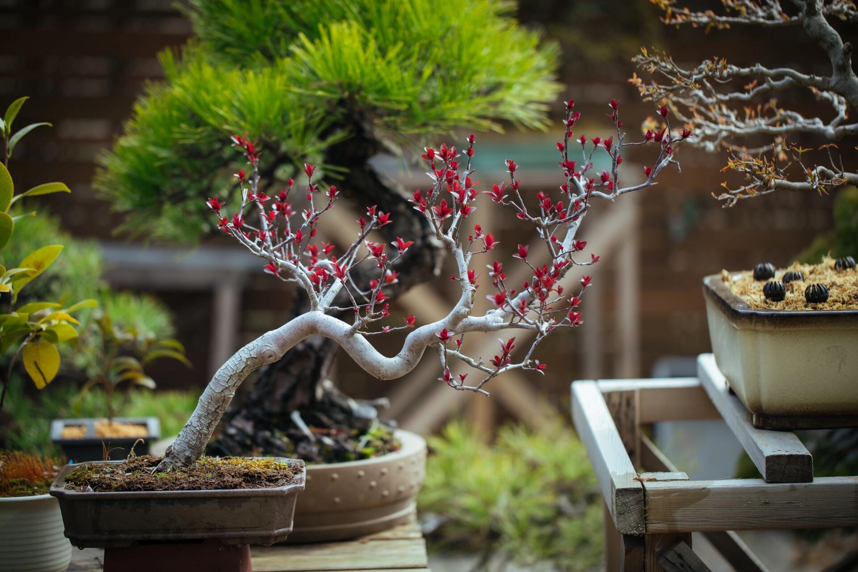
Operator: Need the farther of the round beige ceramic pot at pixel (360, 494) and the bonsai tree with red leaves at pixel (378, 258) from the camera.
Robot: The round beige ceramic pot
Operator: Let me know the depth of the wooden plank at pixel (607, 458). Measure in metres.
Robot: About 1.1 meters
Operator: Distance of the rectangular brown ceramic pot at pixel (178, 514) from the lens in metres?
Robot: About 1.0 meters
